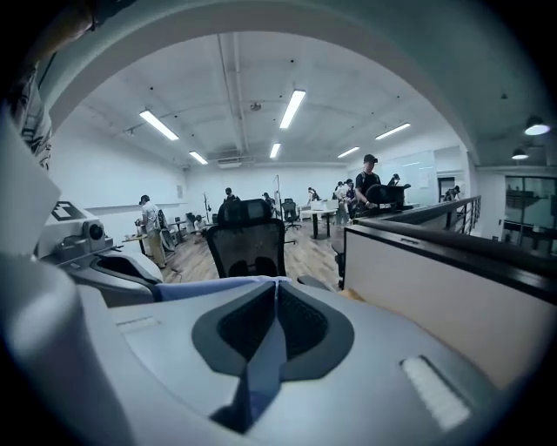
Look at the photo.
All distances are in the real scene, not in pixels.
range pixel 194,271 to pixel 316,102	4.60 m.
range pixel 320,287 to pixel 361,110	4.32 m.
range pixel 186,164 to pixel 385,129	7.85 m.
more remote of pixel 320,287 and pixel 316,102	Pixel 316,102.
pixel 385,129 camera range	3.15 m.
extra depth of pixel 186,164 over pixel 194,271	2.73 m.
closest to lens, pixel 304,166 or pixel 361,110	Pixel 361,110.
